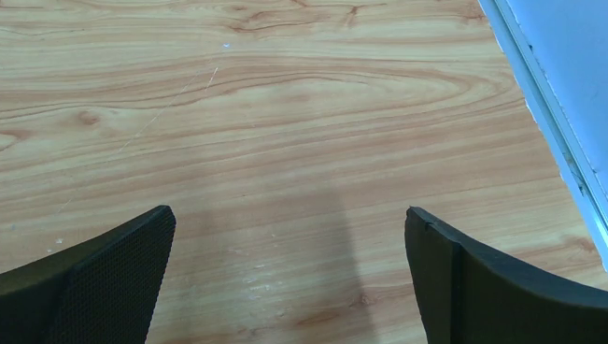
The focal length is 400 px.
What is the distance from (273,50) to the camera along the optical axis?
9.10 inches

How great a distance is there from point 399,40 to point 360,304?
0.540 ft

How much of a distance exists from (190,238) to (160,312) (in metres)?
0.03

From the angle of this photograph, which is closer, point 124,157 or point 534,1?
point 124,157

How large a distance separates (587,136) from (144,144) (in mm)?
327

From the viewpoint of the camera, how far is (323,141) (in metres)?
0.22

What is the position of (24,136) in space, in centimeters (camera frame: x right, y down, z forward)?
(-12.8, -1.6, 18.3)

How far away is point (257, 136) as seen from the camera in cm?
20.8

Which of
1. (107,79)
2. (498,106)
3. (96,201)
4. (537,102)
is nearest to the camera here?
(96,201)

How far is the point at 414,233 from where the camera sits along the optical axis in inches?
5.54

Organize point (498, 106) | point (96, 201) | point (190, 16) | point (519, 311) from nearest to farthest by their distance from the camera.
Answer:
point (519, 311) → point (96, 201) → point (190, 16) → point (498, 106)

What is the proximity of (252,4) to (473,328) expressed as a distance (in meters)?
0.21

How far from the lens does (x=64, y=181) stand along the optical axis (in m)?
0.18

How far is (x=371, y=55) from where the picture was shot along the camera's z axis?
0.25m

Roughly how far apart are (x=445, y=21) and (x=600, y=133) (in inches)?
6.12

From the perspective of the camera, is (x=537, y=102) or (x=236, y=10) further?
(x=537, y=102)

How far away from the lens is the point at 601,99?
303mm

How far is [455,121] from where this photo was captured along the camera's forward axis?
0.24 metres

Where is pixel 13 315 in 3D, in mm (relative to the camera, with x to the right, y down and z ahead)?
(-50, 25, 69)

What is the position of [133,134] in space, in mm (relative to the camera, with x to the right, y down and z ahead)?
(-83, -18, 195)

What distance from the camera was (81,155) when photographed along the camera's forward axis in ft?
0.61

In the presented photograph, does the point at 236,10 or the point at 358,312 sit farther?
the point at 236,10

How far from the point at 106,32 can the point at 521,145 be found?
0.25m
